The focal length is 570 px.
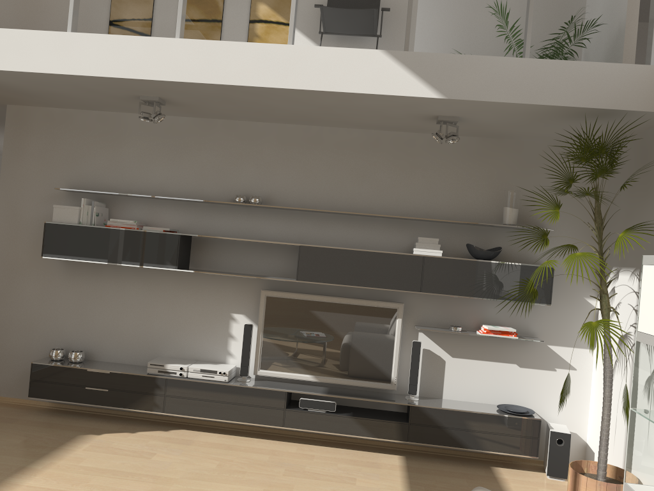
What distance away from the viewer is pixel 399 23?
489cm

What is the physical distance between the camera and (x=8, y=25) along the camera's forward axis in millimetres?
5207

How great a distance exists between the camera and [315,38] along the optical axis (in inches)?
195

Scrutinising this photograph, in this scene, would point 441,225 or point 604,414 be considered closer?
point 604,414

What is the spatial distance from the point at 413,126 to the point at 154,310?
275 cm

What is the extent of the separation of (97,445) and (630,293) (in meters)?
4.13

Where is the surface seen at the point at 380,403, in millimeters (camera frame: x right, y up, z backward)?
(457, -1354, -4853)

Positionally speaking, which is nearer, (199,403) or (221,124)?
(199,403)

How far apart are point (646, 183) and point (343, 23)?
8.47 feet

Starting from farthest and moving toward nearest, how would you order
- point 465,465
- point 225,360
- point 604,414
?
point 225,360
point 465,465
point 604,414

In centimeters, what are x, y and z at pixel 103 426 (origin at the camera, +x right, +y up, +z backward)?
(-187, -151, -474)

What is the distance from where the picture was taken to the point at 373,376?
477cm

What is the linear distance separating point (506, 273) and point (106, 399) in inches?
136

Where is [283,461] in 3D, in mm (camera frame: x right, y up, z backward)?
(-328, -1642, -4315)

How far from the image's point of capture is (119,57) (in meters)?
3.96

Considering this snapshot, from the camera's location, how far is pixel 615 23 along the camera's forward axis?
499cm

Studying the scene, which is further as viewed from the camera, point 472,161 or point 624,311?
point 472,161

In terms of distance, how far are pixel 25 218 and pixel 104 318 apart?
118cm

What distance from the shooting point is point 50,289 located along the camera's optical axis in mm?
5131

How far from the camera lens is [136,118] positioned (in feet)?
16.7

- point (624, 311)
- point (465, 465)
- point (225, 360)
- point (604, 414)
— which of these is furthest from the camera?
point (225, 360)

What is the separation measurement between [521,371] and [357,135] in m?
2.43

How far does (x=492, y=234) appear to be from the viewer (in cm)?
479
